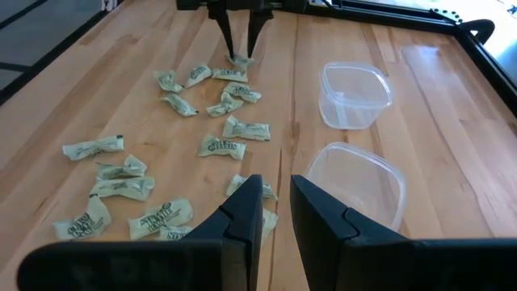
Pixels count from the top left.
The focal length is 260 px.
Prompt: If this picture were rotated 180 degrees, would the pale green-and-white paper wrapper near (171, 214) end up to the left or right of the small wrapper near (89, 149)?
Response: Left.

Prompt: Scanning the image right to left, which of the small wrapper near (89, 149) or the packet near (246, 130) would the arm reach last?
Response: The small wrapper.

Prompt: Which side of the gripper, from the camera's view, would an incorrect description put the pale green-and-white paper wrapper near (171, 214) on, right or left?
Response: Right.

